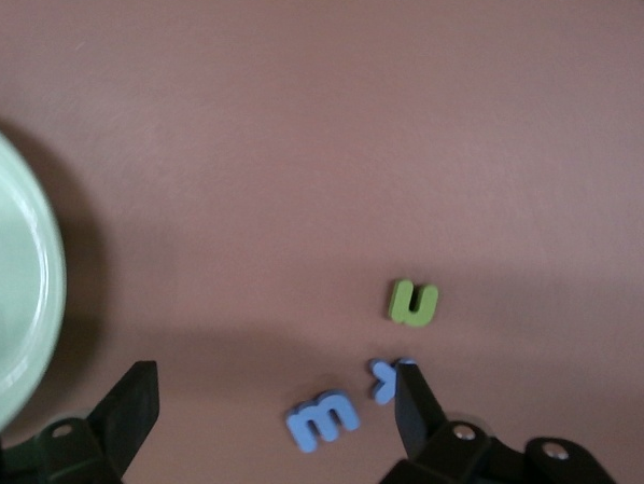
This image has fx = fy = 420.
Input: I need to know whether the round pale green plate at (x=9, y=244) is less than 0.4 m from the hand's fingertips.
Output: Yes.
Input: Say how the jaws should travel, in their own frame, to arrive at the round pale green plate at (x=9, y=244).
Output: Left by 0.154 m, up by 0.048 m, forward by 0.071 m.
